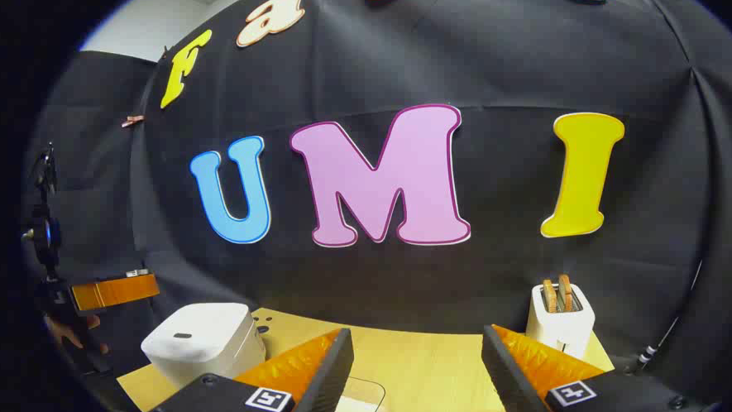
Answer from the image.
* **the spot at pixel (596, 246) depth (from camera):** 0.414m
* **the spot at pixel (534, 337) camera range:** 0.375m
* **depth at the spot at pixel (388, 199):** 0.519m
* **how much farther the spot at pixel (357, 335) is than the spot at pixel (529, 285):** 0.178m
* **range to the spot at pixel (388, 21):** 0.432m
